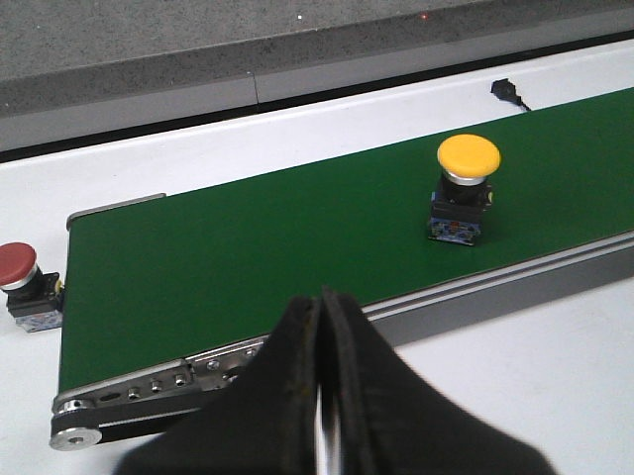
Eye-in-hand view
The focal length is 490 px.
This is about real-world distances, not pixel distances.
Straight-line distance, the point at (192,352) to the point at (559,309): 28.9cm.
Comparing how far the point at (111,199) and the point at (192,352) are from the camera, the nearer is the point at (192,352).
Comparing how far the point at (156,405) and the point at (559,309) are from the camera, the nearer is the point at (156,405).
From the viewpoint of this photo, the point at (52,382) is 37.2cm away.
